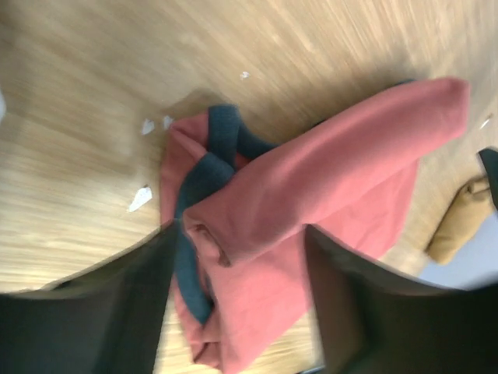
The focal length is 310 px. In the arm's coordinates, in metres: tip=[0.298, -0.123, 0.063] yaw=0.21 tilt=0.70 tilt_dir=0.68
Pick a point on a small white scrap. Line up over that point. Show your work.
Small white scrap: at (144, 194)
Going straight down, the gripper lands at: (242, 226)
Error right in the picture ≈ -0.028 m
Error up in the picture ≈ 0.002 m
Picture right, in the arm's axes = (cos(yaw), sin(yaw)) = (cos(0.21), sin(0.21)) = (0.978, 0.208)
Picture up, in the arm's axes = (-sin(yaw), cos(yaw)) = (-0.208, 0.978)
Move = error right × picture right + error up × picture up = -0.028 × (0.978, 0.208) + 0.002 × (-0.208, 0.978) = (-0.028, -0.004) m
New position = tip + move = (0.298, -0.123) + (-0.028, -0.004) = (0.270, -0.127) m
Length of the move = √((-0.028)² + (-0.004)²) = 0.028 m
Already lined up (within 0.02 m)? 0.028 ≥ 0.02, so no
